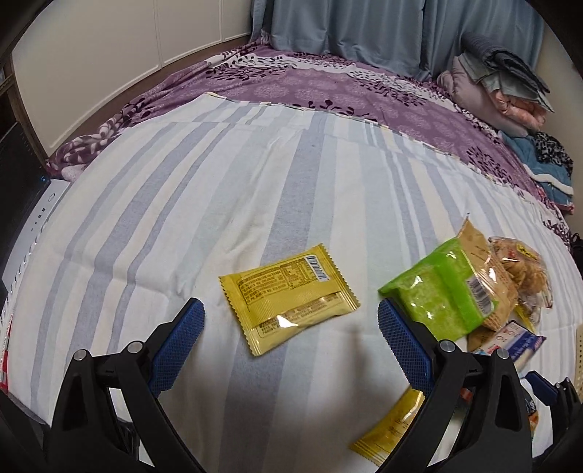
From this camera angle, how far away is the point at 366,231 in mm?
187

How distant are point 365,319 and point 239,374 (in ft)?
0.297

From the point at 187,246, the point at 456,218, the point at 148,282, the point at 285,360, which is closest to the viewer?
the point at 285,360

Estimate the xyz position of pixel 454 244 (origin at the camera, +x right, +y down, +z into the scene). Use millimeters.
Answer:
(118, 4, 129)

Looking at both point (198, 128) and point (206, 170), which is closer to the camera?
point (206, 170)

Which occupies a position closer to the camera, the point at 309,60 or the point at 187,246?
the point at 187,246

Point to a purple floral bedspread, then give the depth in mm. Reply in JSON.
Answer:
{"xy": [328, 87], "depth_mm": 584}

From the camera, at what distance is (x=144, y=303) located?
5.30 inches

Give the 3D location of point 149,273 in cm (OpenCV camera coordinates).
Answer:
(-10.7, 2.7, 14.8)

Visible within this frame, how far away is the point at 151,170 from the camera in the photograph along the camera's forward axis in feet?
0.723

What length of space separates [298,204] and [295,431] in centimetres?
17.8

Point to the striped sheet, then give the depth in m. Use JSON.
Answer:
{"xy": [182, 203], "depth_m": 0.192}

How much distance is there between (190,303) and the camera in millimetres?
108

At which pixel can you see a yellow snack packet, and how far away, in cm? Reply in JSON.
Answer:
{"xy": [287, 298], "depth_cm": 13.4}

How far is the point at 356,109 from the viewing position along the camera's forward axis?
19.97 inches

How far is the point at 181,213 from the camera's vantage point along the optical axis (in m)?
0.185

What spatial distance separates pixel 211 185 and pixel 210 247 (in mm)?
75

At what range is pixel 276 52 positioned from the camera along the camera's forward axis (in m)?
0.846

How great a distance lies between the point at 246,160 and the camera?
0.236 m

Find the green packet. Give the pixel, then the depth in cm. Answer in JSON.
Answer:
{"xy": [441, 291], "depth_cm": 11.8}

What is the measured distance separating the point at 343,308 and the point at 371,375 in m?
0.051
